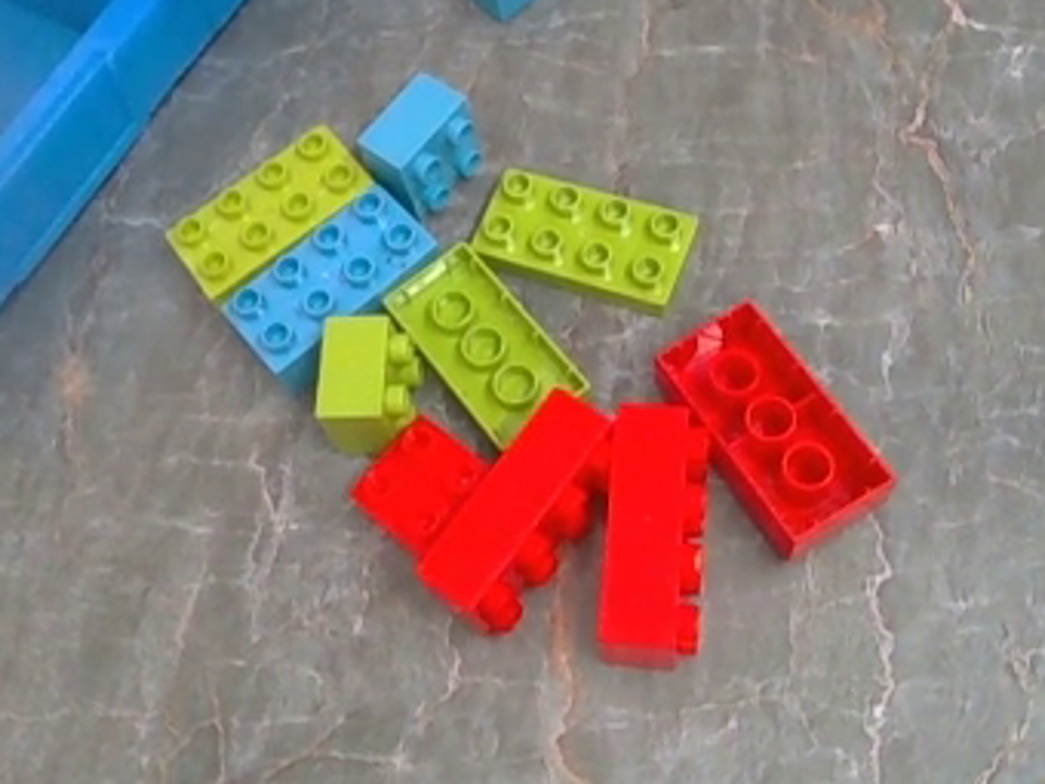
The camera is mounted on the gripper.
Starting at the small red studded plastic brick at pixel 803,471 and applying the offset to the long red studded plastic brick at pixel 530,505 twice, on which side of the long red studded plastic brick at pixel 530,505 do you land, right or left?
left
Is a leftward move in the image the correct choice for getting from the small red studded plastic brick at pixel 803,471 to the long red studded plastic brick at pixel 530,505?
yes
